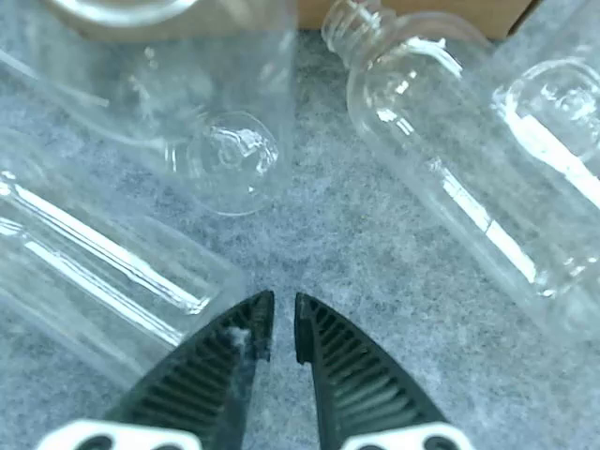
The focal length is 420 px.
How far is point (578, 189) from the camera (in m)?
0.14
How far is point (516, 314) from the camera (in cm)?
13.4
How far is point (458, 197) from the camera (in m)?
0.14
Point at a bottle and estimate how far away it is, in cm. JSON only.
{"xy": [117, 288], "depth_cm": 13.8}
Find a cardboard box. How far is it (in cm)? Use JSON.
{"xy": [499, 18], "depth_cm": 14.0}
